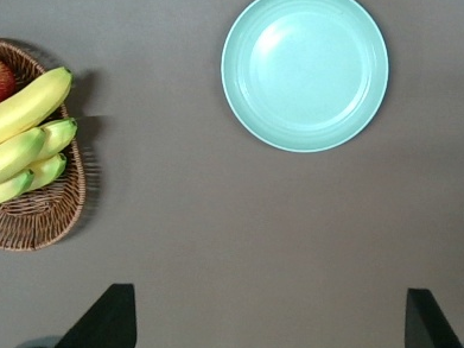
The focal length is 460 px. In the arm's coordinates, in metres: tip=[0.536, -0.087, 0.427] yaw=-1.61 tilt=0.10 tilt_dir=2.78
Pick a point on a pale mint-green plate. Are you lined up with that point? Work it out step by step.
Pale mint-green plate: pixel (305, 61)
Spot straight below the gripper: (303, 127)
Gap right in the picture ~ 0.004 m
Gap up in the picture ~ 0.082 m
Picture right, in the arm's axes = (cos(yaw), sin(yaw)) = (cos(-1.61), sin(-1.61)) = (-0.039, -0.999)
Picture up, in the arm's axes = (-sin(yaw), cos(yaw)) = (0.999, -0.039)
Move = gap right * picture right + gap up * picture up = 0.004 * (-0.039, -0.999) + 0.082 * (0.999, -0.039) = (0.082, -0.007) m
Target = tip + move = (0.536, -0.087) + (0.082, -0.007) = (0.618, -0.094) m
Distance to move = sqrt(0.082**2 + (-0.007)**2) = 0.082 m
Lined up (within 0.02 m)? 0.082 >= 0.02, so no
